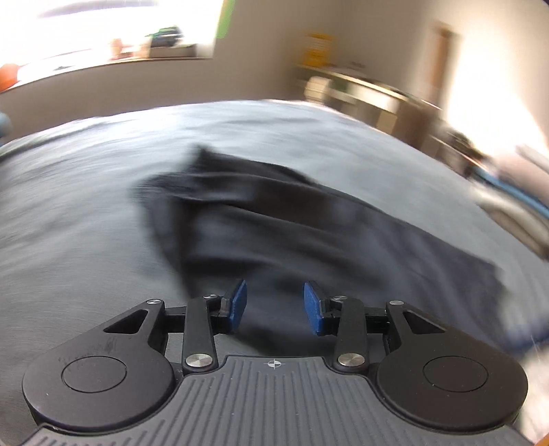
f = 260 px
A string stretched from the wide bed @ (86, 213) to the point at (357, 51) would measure 202.4 cm.
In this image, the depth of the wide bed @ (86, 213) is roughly 27.3 cm.
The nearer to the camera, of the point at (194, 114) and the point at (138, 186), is the point at (138, 186).
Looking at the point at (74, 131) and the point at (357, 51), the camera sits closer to the point at (74, 131).
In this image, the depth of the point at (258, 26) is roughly 124.1 cm.
